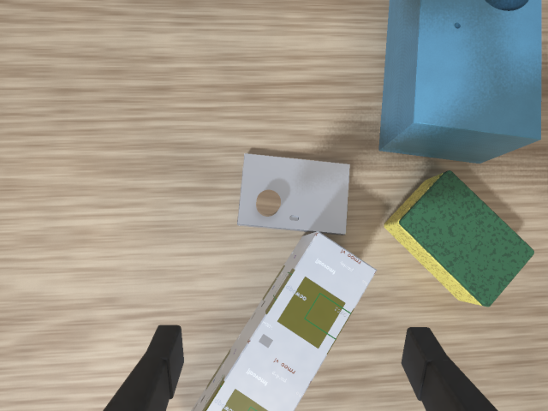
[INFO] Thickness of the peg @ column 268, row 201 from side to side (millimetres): 19
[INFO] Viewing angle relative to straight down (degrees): 9
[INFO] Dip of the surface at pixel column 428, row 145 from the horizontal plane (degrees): 90
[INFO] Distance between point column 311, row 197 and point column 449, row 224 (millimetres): 107
